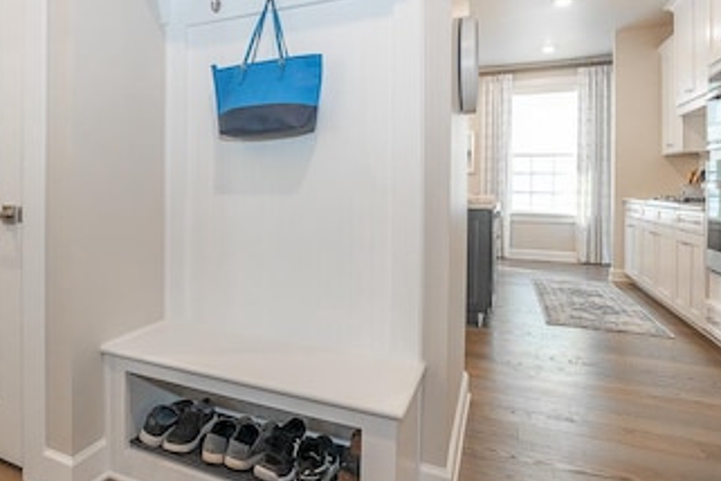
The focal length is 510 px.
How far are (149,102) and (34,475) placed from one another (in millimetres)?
1363

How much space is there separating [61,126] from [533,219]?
23.2 feet

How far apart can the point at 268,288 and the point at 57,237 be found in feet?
2.53

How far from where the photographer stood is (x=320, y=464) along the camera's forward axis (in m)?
1.62

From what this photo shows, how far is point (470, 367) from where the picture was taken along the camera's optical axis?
3.19m

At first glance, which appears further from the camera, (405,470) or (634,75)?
(634,75)

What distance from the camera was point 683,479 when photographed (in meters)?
2.24

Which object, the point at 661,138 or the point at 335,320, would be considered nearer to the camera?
the point at 335,320

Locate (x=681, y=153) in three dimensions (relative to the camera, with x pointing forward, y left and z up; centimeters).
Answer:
(586, -289, 90)

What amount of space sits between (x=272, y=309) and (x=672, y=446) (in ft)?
5.56

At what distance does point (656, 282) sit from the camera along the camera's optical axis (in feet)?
17.1

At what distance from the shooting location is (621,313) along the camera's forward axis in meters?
4.75

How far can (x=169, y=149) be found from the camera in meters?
1.88

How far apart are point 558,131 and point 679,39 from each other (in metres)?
2.38

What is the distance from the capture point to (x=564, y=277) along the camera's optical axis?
20.9 ft

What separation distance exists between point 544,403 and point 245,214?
5.67ft

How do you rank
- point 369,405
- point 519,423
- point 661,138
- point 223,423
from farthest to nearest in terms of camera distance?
point 661,138
point 519,423
point 223,423
point 369,405

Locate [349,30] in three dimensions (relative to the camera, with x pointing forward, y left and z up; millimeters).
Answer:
(1709, 62, 715)

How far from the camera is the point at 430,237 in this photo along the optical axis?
1731mm

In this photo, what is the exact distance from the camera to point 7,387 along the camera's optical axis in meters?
1.62

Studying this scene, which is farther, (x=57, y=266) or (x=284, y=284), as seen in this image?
(x=284, y=284)

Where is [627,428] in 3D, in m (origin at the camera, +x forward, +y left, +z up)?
(2.61, -1.03, -0.76)

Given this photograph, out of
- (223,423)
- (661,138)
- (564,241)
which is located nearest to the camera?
(223,423)
